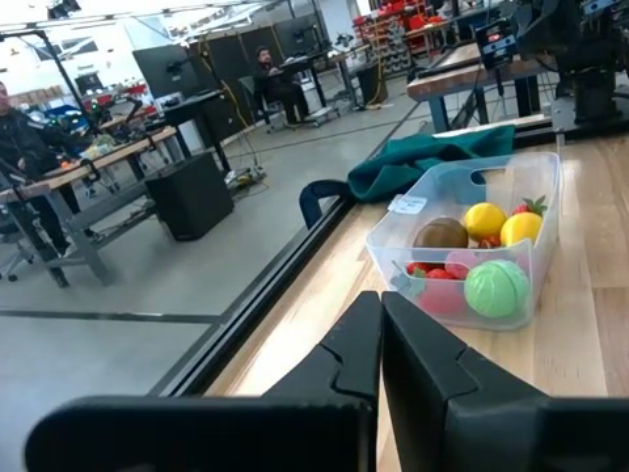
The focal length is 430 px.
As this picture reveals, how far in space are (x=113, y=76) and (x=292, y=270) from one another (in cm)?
507.5

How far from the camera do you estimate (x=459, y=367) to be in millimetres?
66

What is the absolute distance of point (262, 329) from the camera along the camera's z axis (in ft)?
1.470

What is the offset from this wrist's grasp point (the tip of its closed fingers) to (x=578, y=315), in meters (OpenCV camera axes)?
(0.186, 0.041, 0.203)

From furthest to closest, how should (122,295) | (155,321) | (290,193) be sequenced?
1. (290,193)
2. (122,295)
3. (155,321)

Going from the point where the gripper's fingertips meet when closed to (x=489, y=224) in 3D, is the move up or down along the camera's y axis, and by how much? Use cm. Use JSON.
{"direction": "up", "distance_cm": 3.1}

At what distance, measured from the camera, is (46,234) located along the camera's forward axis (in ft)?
12.232

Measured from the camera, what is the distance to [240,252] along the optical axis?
10.121ft

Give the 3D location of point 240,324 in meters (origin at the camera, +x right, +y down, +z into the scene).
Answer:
(-0.076, 0.092, 0.445)

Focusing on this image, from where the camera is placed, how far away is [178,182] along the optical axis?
3519mm

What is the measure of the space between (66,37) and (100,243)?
2.366 m

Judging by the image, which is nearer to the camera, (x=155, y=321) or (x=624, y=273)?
(x=624, y=273)

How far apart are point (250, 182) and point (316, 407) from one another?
4.554 m

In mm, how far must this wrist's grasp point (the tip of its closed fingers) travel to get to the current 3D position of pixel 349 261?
411

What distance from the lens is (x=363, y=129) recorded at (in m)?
5.027

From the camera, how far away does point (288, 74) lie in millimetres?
5454

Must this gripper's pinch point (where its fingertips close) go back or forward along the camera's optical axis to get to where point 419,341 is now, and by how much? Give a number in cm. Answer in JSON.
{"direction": "back", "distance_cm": 3.2}

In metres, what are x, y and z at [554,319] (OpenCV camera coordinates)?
(0.189, 0.065, 0.318)

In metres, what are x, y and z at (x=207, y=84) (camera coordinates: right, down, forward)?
(-1.146, -1.638, 4.701)

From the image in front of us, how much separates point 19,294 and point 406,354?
15.131ft

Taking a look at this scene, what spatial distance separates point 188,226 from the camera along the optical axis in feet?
11.943

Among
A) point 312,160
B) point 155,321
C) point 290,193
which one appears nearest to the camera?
point 155,321

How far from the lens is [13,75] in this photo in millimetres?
4049

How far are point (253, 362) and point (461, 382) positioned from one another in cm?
36.6

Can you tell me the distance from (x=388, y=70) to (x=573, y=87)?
5.258 metres

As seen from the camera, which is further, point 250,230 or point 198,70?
point 198,70

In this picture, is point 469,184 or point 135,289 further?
point 135,289
